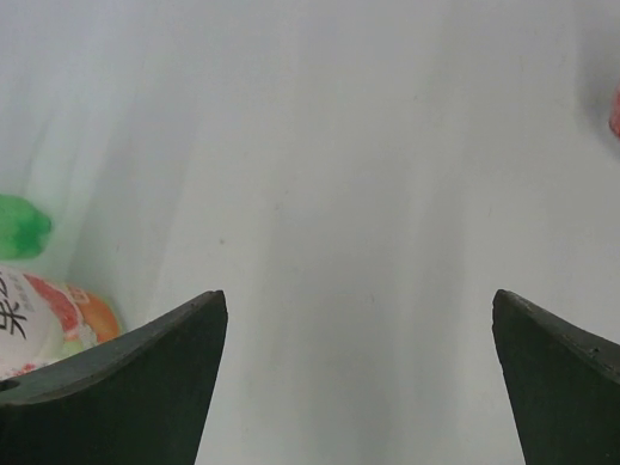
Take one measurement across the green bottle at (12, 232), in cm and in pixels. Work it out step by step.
Physical size: about 5.7 cm
Edge pixels: (12, 196), (12, 258)
Apparent size = 258 - 196 = 62 px
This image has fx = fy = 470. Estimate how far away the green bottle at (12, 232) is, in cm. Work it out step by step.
Distance from the camera = focal length * physical size / apparent size = 470 * 5.7 / 62 = 43.2 cm
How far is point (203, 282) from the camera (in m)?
0.40
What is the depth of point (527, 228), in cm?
36.2
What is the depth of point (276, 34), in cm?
47.7
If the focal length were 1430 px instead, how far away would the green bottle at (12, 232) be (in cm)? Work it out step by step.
Distance from the camera = focal length * physical size / apparent size = 1430 * 5.7 / 62 = 131.5 cm
